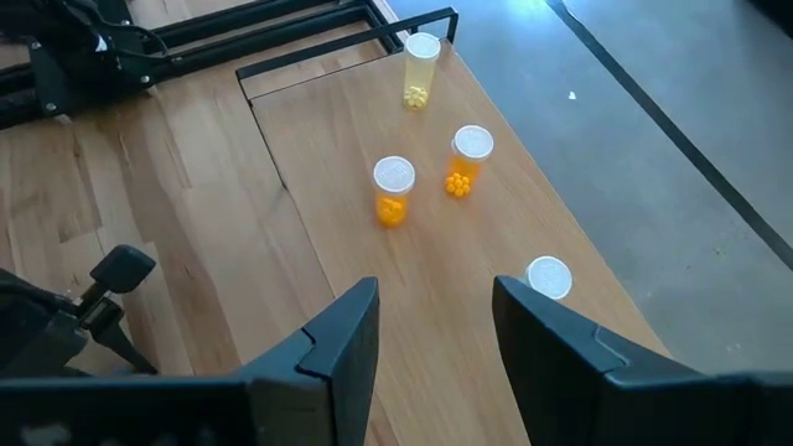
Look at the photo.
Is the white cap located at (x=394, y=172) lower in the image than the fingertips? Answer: no
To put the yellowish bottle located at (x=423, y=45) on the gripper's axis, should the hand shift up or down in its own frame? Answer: up
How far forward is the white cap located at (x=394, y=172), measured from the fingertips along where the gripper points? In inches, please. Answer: ~6.1 inches
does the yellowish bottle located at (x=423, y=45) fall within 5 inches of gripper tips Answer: no
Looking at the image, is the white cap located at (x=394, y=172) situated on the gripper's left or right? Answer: left
